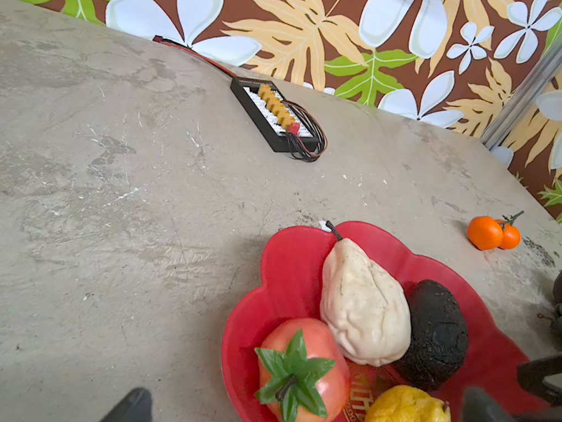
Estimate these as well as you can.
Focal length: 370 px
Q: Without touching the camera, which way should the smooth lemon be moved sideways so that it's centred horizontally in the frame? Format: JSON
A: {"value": "left"}
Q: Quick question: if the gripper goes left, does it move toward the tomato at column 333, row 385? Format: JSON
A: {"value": false}
